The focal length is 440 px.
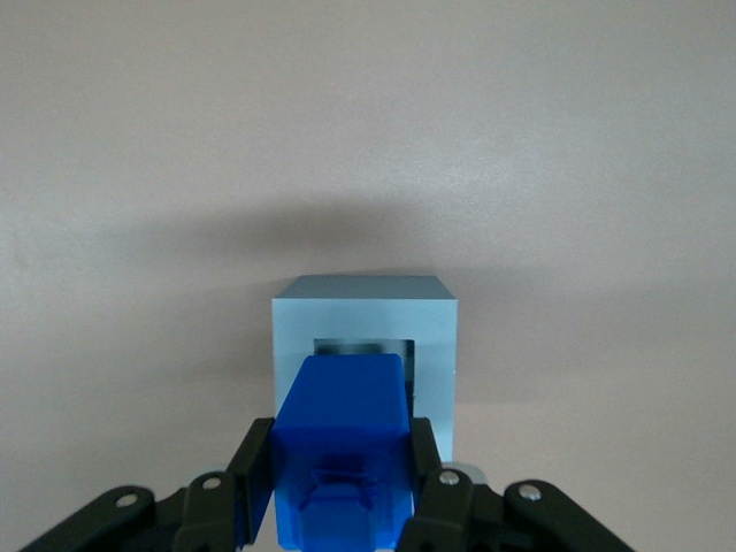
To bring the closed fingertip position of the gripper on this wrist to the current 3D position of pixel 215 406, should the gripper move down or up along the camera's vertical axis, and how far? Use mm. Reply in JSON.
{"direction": "down", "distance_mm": 39}

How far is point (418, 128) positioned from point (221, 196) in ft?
0.446

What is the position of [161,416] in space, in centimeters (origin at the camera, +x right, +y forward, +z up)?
(-15.1, 31.5, -10.0)

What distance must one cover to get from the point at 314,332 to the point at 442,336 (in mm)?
64

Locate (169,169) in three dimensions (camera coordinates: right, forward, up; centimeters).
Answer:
(-13.4, 29.0, 7.0)

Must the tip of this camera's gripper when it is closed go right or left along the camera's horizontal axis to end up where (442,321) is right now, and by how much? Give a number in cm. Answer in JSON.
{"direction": "right", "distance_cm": 4.4}

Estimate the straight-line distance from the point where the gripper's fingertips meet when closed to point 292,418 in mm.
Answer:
21

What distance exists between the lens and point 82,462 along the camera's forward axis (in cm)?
32.0

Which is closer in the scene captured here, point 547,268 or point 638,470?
point 547,268

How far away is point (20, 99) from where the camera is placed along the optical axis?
0.284 metres

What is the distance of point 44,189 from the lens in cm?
29.2

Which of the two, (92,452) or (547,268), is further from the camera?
(92,452)

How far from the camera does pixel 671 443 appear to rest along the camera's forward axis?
0.314 m

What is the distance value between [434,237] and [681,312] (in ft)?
0.584

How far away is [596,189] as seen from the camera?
0.950 feet

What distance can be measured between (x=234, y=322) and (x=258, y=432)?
0.586 ft

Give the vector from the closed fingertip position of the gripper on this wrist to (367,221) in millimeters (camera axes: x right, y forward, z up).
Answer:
(6, 139, 90)

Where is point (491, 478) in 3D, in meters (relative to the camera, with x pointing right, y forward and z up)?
(0.086, 0.319, -0.147)

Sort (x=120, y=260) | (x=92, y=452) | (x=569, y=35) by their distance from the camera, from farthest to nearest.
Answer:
(x=92, y=452), (x=120, y=260), (x=569, y=35)

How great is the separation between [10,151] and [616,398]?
0.444 m

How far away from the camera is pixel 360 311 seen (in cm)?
22.3

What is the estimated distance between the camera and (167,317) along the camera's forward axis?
30.4 centimetres

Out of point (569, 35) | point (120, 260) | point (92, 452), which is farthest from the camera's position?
point (92, 452)

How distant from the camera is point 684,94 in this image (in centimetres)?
28.1

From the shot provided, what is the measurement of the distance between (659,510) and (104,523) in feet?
1.217

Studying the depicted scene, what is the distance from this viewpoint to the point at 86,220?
295mm
